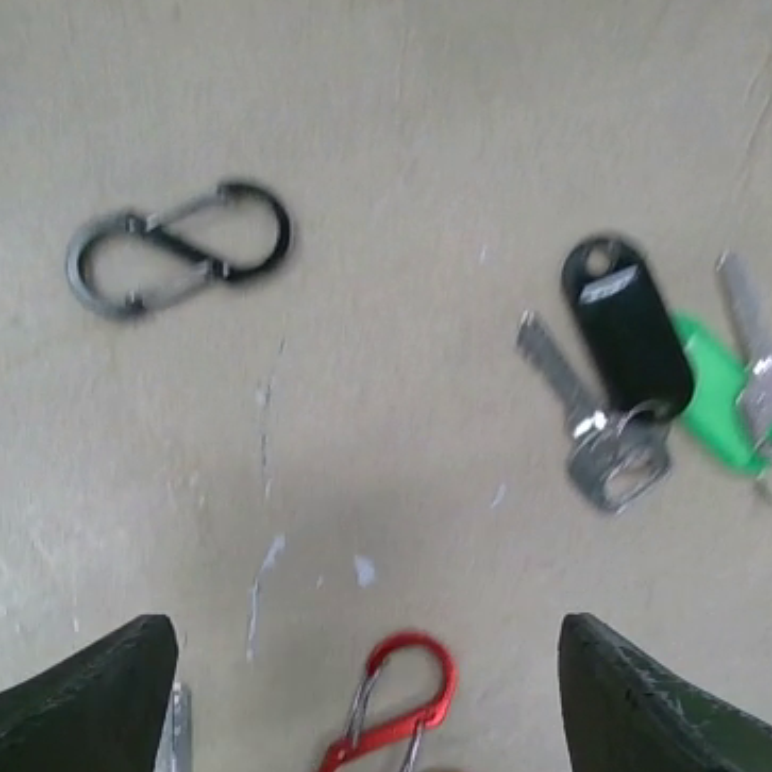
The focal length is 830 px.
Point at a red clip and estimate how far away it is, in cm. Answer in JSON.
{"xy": [354, 743], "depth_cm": 19.8}
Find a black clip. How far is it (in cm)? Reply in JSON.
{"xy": [141, 226], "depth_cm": 18.8}
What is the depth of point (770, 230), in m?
0.21
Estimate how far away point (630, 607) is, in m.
0.21
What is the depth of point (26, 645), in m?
0.19
